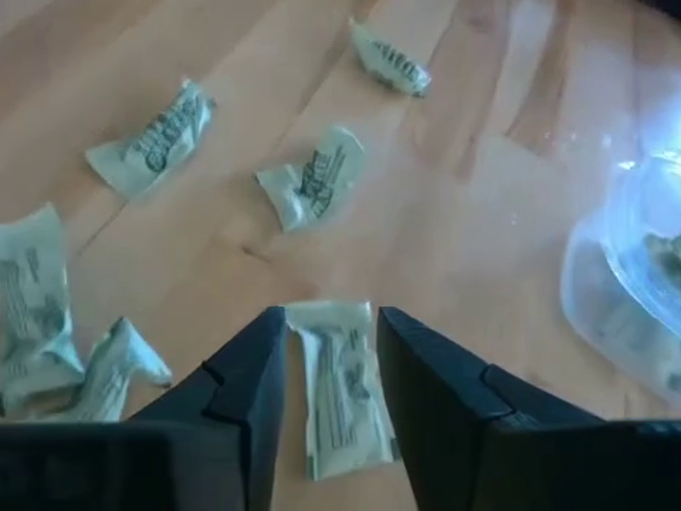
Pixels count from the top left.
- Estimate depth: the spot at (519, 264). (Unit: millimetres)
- 213 millimetres
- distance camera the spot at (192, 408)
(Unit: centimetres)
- 6.0 centimetres
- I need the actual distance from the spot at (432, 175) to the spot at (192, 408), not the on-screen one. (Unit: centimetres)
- 18.4 centimetres
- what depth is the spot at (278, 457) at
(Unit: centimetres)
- 13.8 centimetres
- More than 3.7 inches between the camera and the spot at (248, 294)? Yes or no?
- Yes
